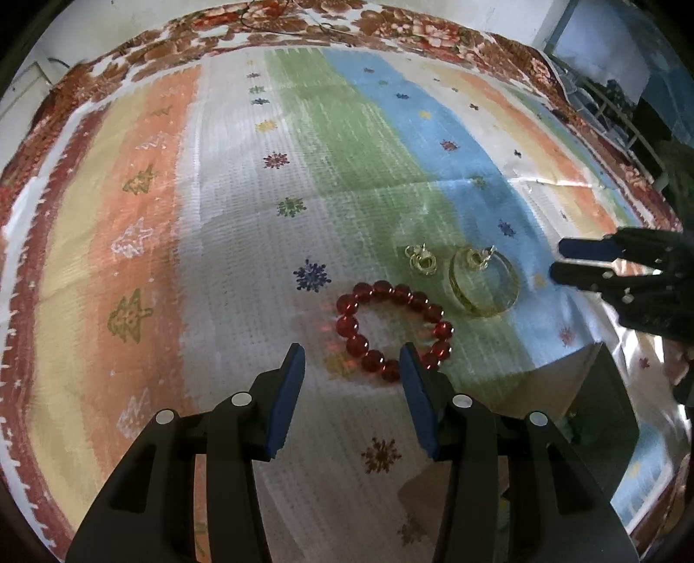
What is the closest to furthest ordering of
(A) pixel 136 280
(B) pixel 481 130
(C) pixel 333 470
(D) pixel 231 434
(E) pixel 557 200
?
(D) pixel 231 434 → (C) pixel 333 470 → (A) pixel 136 280 → (E) pixel 557 200 → (B) pixel 481 130

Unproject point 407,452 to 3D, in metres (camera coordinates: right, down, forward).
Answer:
(0.033, 0.098, 0.133)

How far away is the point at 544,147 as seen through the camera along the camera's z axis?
0.35 metres

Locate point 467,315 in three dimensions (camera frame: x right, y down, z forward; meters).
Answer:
(0.083, 0.021, 0.179)

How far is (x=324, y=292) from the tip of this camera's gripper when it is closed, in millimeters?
51

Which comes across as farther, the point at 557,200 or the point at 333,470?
the point at 557,200

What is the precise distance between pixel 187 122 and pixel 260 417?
0.32 m

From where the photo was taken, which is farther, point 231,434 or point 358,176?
point 358,176

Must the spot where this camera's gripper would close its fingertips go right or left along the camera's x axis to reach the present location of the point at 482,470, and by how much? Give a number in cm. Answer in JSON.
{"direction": "right", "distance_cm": 3.2}

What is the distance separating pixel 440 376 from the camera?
9.3cm

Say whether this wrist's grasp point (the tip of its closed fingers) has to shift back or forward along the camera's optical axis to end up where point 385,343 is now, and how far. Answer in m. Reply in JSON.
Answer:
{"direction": "forward", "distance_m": 0.030}

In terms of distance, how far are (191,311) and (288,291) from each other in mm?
65

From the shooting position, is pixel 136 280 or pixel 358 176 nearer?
pixel 136 280

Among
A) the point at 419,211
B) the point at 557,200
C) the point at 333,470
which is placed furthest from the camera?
the point at 557,200

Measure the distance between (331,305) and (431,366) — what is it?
7.3cm

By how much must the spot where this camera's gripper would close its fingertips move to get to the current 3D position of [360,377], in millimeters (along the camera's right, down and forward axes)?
(5, 18, 17)

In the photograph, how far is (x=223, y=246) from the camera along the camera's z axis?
16.7cm

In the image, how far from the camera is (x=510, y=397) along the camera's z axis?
0.513ft

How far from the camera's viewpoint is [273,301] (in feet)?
0.52

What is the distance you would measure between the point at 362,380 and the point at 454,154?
25.5cm

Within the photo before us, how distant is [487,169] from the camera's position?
260 mm

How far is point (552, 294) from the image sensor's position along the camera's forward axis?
20.0cm

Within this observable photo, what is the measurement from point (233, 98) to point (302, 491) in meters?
0.40

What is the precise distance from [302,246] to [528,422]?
0.16 m

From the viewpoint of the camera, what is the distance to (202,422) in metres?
0.07

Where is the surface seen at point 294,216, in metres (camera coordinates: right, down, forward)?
(-0.042, -0.050, 0.187)

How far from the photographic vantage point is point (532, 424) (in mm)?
61
